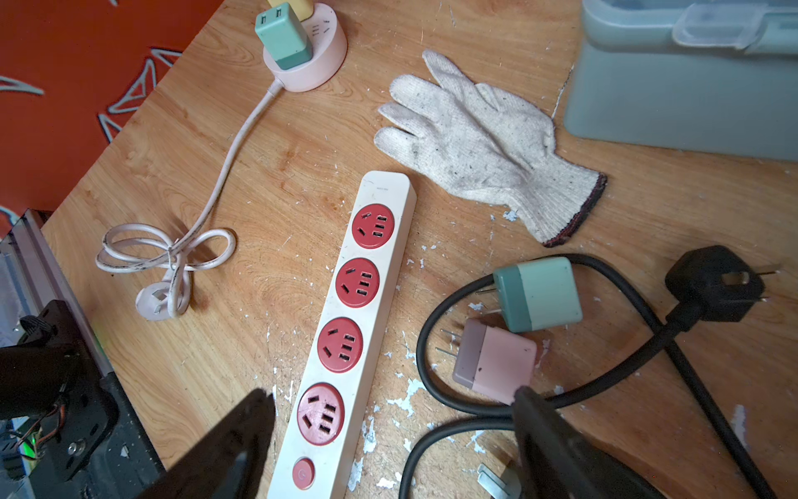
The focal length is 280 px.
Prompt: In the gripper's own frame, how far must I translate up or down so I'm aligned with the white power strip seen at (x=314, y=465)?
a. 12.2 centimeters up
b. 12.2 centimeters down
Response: b

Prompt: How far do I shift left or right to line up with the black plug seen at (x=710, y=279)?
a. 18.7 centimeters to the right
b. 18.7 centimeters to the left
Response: a

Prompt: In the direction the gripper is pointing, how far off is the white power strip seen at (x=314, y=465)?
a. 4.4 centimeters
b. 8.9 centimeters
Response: a

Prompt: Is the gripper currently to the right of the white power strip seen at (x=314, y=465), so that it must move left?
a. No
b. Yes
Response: b

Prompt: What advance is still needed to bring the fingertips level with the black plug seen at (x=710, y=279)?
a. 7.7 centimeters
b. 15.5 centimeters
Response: a

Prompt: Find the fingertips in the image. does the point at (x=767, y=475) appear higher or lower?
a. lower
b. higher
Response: a

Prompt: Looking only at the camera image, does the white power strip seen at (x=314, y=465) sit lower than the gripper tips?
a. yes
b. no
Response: a

